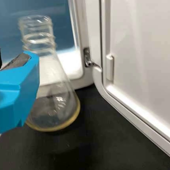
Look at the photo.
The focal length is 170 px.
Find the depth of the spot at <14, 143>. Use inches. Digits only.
9.7
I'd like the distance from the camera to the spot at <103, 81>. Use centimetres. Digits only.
25.3
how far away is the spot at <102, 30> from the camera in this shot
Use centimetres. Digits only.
19.9
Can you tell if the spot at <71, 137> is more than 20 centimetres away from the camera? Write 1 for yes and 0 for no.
1
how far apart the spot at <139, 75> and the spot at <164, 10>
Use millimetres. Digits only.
72
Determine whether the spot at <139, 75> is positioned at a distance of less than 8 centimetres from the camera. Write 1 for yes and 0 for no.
0
